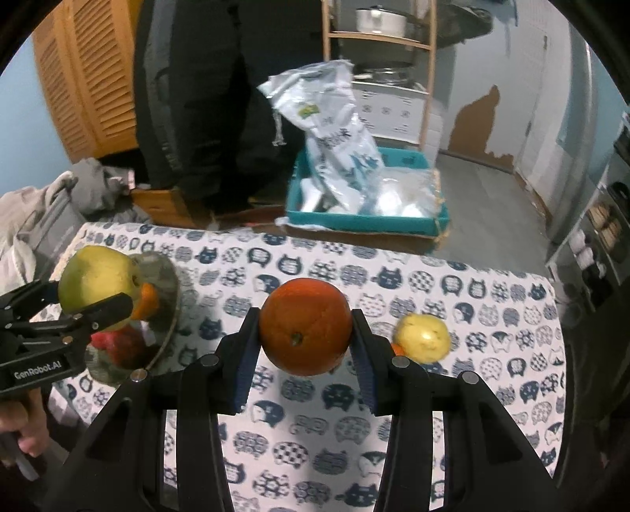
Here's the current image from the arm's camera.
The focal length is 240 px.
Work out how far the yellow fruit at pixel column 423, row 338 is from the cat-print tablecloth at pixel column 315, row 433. 17.2 centimetres
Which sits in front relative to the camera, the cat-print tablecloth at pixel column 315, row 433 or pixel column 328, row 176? The cat-print tablecloth at pixel column 315, row 433
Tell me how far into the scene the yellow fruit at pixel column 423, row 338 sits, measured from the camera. 25.2 centimetres
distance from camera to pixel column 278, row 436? 23.0 centimetres
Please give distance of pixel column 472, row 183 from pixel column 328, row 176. 114.1 centimetres
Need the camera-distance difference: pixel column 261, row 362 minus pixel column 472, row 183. -84.2 centimetres
